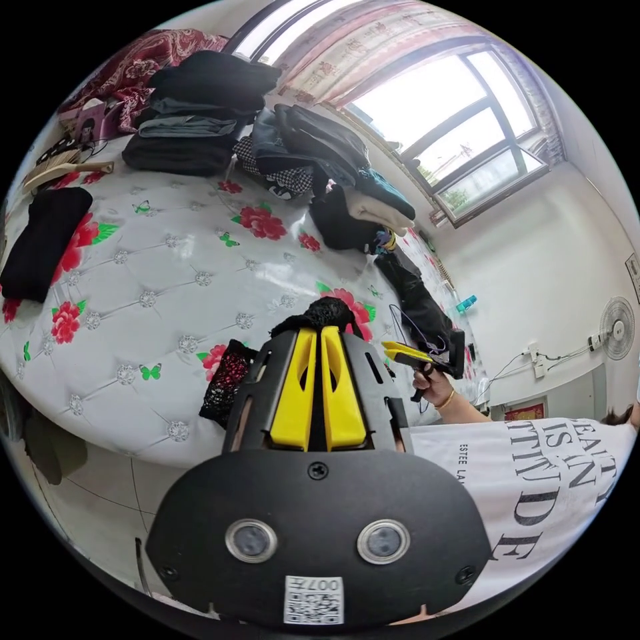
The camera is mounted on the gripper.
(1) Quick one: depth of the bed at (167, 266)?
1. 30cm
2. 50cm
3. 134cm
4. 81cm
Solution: 1. 30cm
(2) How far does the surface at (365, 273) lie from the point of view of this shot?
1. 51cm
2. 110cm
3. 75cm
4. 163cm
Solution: 3. 75cm
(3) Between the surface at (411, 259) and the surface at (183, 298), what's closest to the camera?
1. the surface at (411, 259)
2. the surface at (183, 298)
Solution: 2. the surface at (183, 298)
